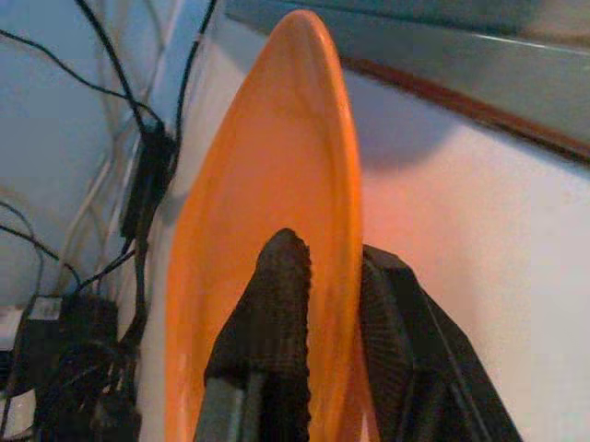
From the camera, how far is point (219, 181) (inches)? around 9.7 inches
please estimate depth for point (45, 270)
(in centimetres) around 50.7 centimetres
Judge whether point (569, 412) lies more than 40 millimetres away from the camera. yep
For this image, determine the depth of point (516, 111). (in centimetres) around 10.0 centimetres
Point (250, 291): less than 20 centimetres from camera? yep
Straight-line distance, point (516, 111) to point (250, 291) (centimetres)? around 8.5 centimetres
